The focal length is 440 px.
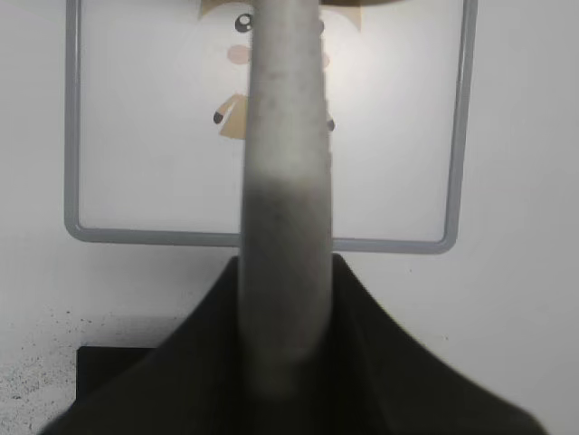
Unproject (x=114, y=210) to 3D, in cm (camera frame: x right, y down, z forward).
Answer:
(-9.9, 0.6, 25.0)

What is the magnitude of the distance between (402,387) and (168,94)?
0.216 meters

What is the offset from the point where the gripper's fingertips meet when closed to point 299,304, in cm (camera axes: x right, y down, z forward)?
(0.3, -0.6, -3.6)

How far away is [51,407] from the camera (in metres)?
0.266

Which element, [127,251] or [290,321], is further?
[127,251]

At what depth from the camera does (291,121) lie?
3.35 inches

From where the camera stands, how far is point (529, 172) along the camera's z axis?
26.3 centimetres

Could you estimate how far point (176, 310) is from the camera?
0.863ft

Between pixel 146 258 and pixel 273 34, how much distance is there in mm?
200

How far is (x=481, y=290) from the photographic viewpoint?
0.887 feet

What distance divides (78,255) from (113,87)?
0.319ft

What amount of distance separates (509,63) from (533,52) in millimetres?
15

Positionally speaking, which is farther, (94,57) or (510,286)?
(510,286)

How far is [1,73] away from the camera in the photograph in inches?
9.59

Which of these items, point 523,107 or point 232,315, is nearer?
point 232,315

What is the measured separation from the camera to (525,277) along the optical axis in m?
0.271

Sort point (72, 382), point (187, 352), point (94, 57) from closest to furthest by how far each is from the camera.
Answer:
point (187, 352) < point (94, 57) < point (72, 382)

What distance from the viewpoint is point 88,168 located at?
247 millimetres

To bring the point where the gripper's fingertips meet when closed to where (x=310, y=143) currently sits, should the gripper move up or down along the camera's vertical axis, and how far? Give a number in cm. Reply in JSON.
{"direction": "up", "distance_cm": 3.6}

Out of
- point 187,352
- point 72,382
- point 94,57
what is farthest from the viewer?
point 72,382

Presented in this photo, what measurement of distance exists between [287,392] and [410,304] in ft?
0.662

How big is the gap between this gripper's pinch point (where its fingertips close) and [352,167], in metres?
0.144

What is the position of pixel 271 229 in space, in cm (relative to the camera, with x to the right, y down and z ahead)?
(-0.4, 0.5, 8.4)

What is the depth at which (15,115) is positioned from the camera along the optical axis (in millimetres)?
246

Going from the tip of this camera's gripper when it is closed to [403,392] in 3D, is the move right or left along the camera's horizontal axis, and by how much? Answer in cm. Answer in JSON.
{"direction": "right", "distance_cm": 1.7}

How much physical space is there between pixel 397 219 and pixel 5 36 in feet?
0.783

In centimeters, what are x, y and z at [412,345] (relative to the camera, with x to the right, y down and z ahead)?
(2.1, 2.5, 7.8)
